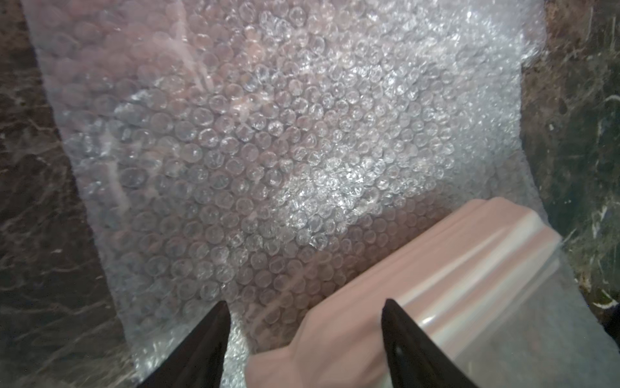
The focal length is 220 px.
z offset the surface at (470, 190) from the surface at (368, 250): 3.0 centimeters.
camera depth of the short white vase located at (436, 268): 11.2 centimeters.
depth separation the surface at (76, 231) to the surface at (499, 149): 9.4 centimeters.
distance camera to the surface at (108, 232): 10.6 centimeters.
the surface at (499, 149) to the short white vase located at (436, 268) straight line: 15.4 centimeters.
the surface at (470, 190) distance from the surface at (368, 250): 10.7 centimeters.
